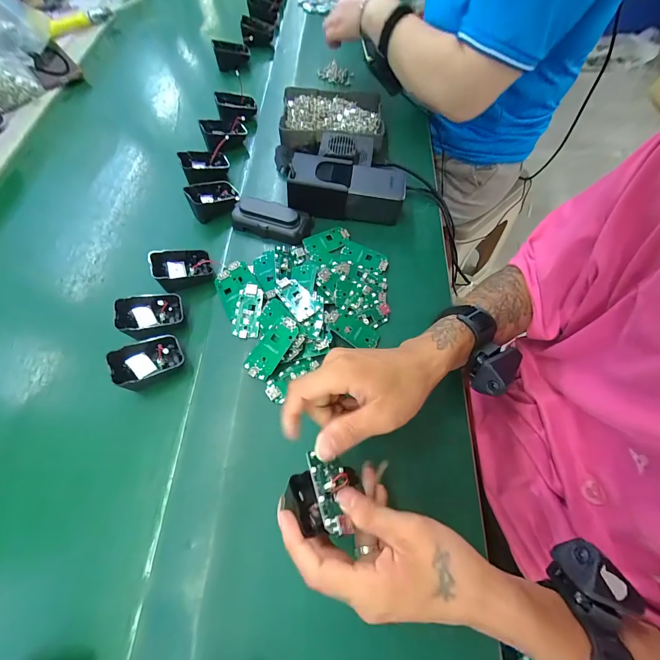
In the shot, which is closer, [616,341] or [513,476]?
[616,341]

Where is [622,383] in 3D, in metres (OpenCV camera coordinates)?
(0.243, 0.045, 0.267)

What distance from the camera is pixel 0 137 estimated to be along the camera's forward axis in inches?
22.60

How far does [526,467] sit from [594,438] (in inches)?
2.99

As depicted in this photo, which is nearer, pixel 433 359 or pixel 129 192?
pixel 433 359

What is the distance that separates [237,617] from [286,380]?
0.676 ft

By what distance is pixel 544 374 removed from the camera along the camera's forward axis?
0.38 meters

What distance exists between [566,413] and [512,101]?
0.55 meters

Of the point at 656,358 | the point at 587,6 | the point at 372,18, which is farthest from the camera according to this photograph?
the point at 372,18

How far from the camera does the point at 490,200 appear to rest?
68.2 centimetres

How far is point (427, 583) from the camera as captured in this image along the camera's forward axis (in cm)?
20.2

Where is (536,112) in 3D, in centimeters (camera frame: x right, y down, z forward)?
(38.7, -40.6, 60.0)

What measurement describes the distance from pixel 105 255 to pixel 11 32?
0.47 metres

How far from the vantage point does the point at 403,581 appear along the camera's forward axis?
0.20 metres

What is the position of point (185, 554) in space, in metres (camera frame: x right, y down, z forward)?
(-0.128, 0.199, 0.285)

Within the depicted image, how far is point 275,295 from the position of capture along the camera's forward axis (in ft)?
1.27

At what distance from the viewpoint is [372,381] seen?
0.806ft

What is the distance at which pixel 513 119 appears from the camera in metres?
0.60

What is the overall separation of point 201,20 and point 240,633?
1.49 meters

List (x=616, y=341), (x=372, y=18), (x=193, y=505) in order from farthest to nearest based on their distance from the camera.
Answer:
(x=372, y=18) > (x=193, y=505) > (x=616, y=341)

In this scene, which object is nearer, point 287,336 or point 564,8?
point 287,336

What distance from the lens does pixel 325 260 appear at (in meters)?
0.42

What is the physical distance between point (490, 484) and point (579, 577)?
155mm
